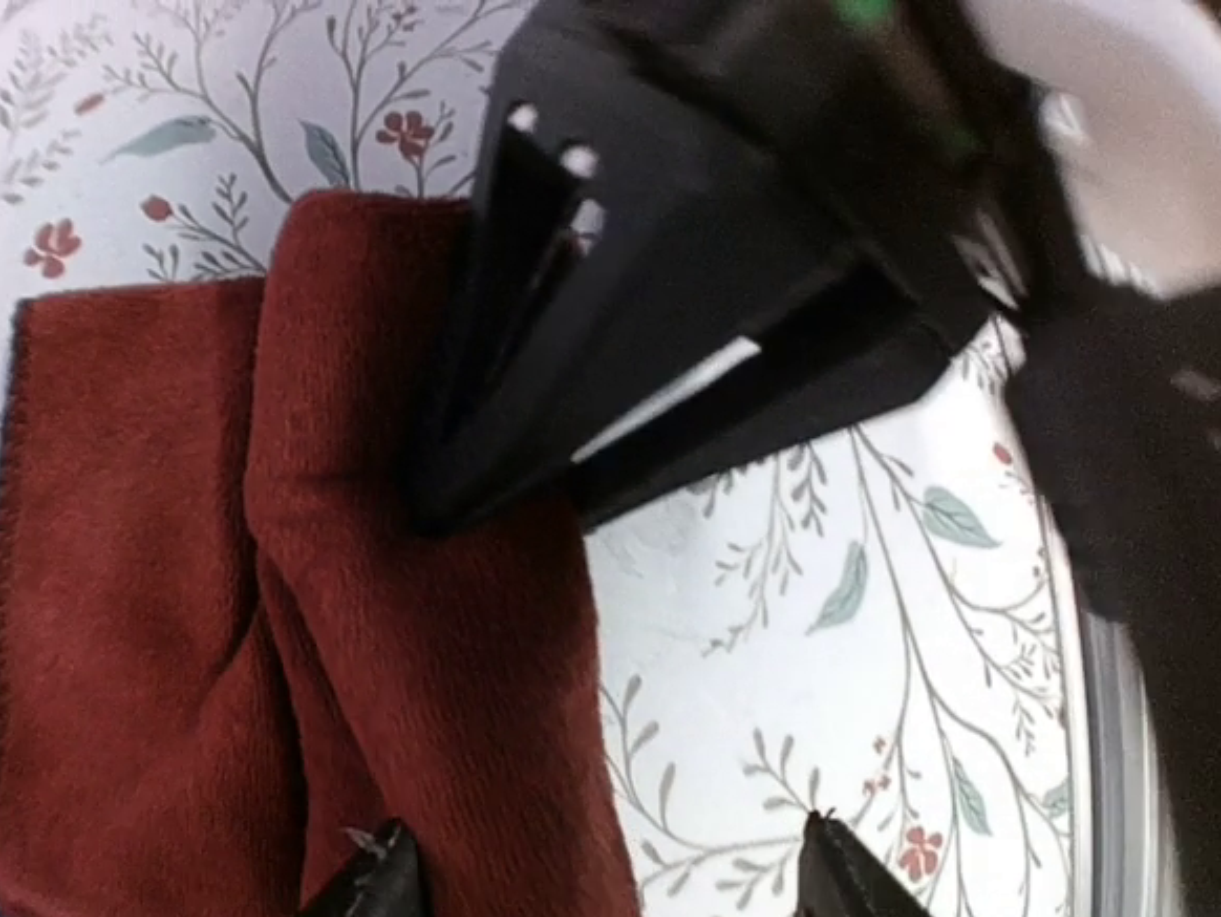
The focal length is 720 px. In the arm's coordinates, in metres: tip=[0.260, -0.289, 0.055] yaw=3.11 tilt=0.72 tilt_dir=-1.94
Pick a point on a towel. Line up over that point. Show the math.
Towel: at (229, 672)
Spot straight below the gripper: (615, 855)
Offset right in the image: about -0.064 m
Offset up in the image: about 0.023 m
Image right, in the arm's axes = (cos(yaw), sin(yaw)) = (cos(3.11), sin(3.11)) = (-1.000, 0.032)
Image up, in the arm's axes = (-sin(yaw), cos(yaw)) = (-0.032, -1.000)
Move = offset right * image right + offset up * image up = -0.064 * (-1.000, 0.032) + 0.023 * (-0.032, -1.000) = (0.063, -0.025) m
Target = tip + move = (0.260, -0.289) + (0.063, -0.025) = (0.323, -0.314) m
Distance to move = sqrt(0.063^2 + (-0.025)^2) = 0.068 m
Lined up before the move (within 0.02 m)? 0.068 >= 0.02, so no
